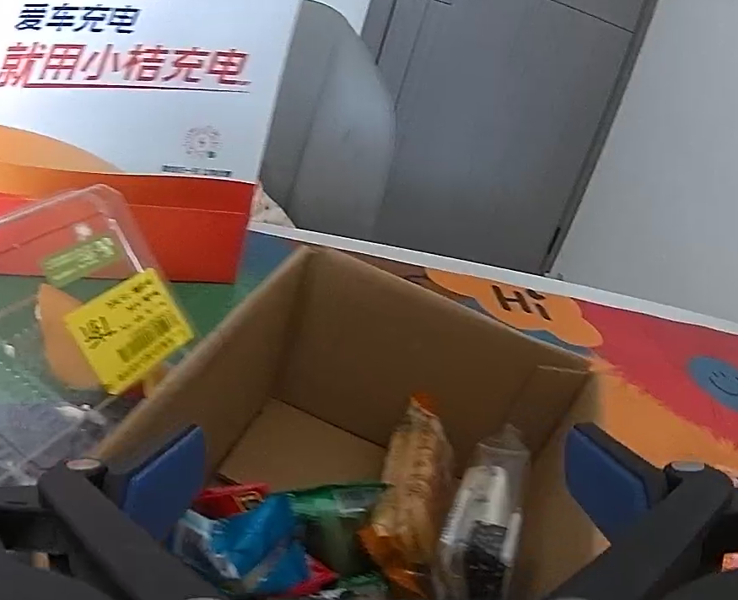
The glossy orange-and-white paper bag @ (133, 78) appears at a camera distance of 34.5 centimeters.
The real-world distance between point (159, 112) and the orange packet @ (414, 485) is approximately 26.6 centimeters.
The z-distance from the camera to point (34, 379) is 23.6 centimeters.
